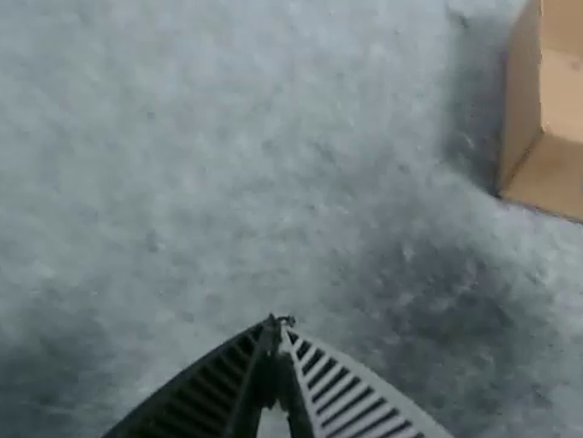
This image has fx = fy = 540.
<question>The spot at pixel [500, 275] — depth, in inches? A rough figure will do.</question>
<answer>10</answer>
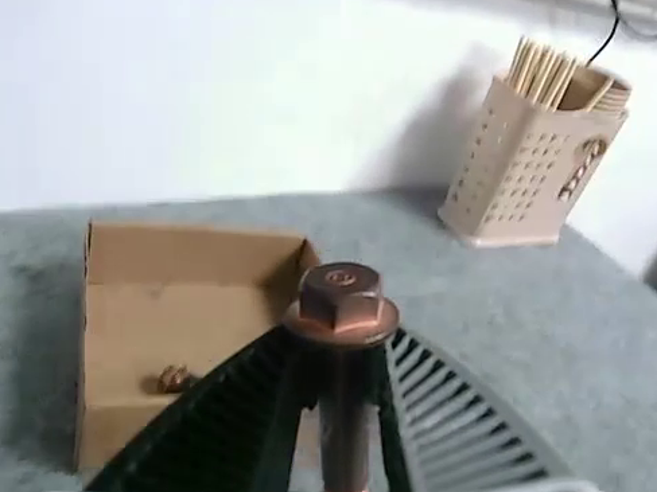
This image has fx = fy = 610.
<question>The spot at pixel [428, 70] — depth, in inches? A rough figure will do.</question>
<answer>24</answer>
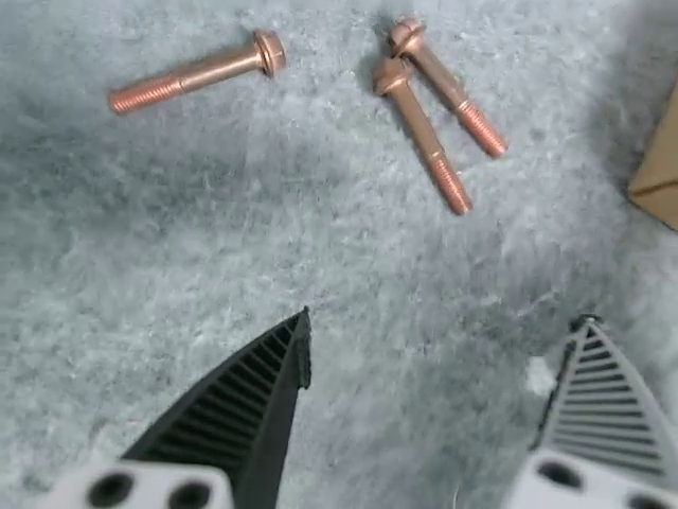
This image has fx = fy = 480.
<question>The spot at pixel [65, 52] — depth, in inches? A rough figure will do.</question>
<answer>8</answer>
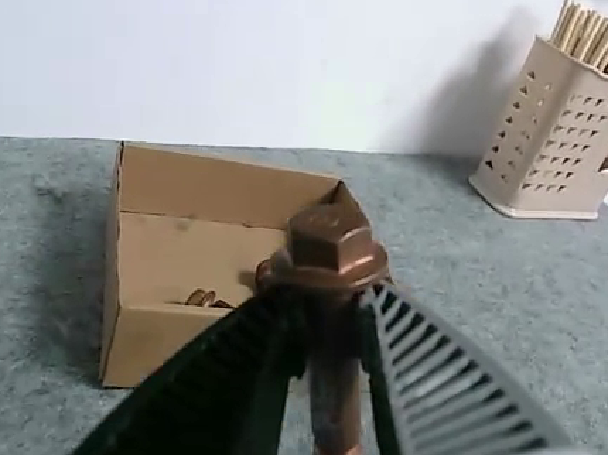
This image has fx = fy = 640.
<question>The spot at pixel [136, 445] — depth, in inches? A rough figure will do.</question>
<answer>4</answer>
